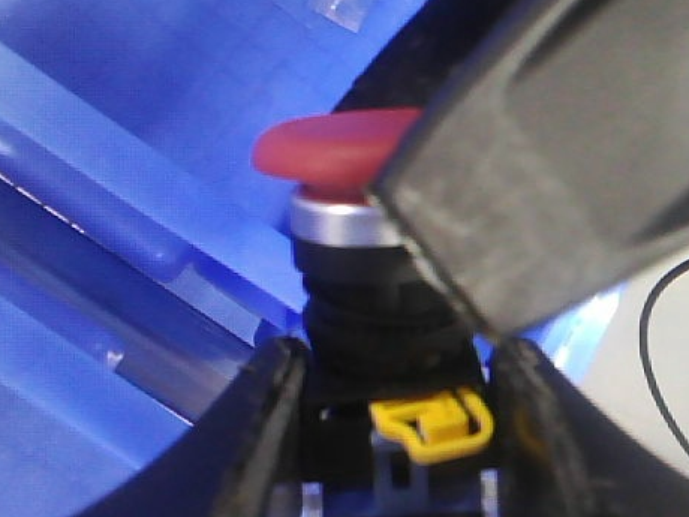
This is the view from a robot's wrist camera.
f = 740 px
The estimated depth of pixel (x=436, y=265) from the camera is 90 millimeters.
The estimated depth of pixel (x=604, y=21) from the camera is 73 millimeters.
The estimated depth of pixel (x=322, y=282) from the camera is 116 millimeters.
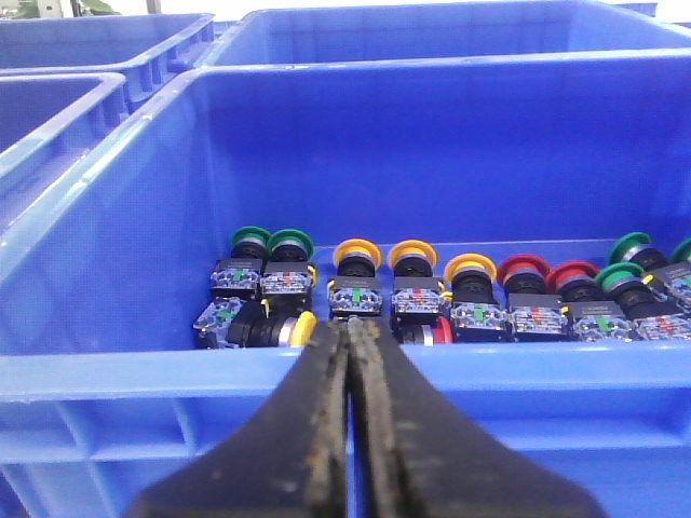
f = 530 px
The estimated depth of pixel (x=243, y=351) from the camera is 137 millimeters.
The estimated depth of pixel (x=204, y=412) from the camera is 140 millimeters.
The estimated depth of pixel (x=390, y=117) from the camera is 403 millimeters.
